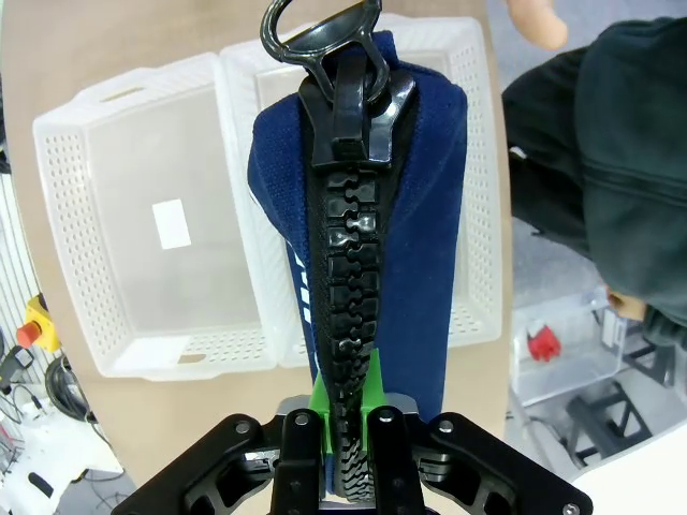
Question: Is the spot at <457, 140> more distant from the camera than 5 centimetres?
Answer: Yes

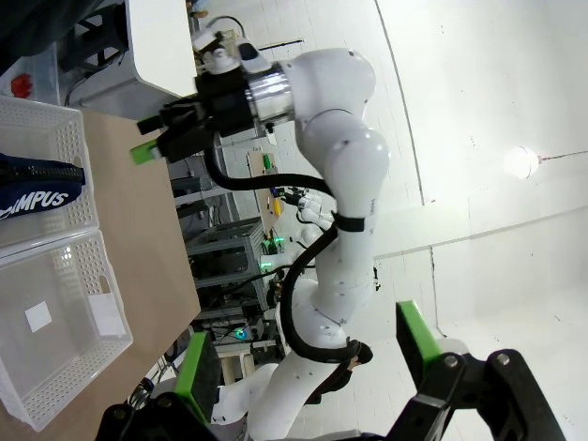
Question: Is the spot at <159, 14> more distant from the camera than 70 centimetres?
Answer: Yes

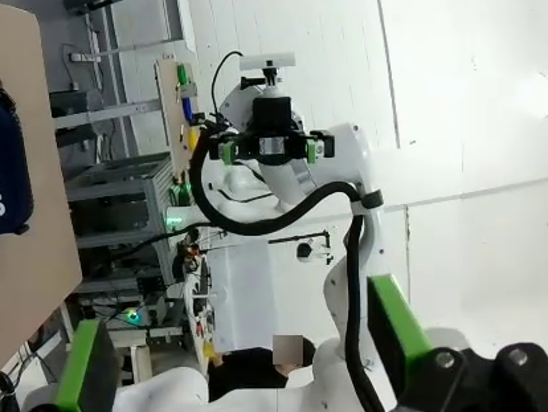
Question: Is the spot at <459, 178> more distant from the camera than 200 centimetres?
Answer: Yes

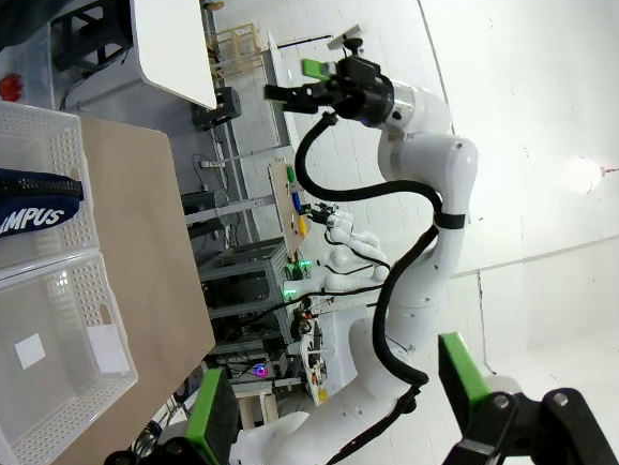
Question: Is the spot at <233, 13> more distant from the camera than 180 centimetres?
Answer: Yes

